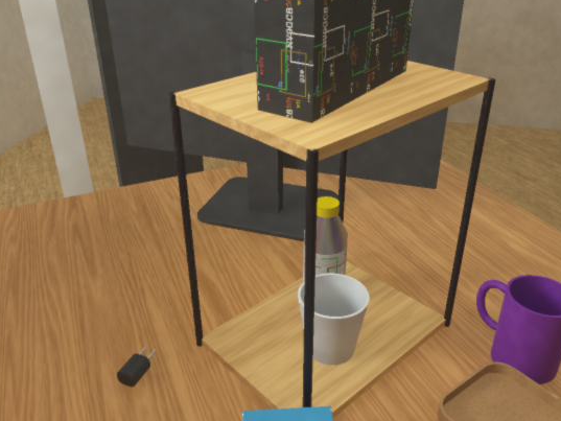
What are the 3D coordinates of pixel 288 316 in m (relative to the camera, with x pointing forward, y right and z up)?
(0.705, 0.011, -0.136)

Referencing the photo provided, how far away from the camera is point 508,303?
60.2 cm

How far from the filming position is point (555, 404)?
1.918 ft

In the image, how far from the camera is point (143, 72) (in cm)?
91.4

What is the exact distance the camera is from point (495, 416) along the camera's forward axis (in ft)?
1.898

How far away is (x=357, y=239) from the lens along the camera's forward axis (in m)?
0.878

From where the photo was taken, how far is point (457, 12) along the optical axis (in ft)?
2.332

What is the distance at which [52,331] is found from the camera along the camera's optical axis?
698mm

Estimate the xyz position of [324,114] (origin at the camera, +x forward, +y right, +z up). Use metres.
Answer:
(0.455, 0.037, 0.081)

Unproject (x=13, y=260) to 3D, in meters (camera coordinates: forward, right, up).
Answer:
(0.835, -0.413, -0.077)

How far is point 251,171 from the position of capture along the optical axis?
2.973 ft

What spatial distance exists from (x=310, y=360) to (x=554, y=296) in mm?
317

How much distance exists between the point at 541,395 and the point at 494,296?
0.178m

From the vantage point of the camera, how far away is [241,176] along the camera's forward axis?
3.546ft

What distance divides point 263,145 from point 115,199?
12.55 inches
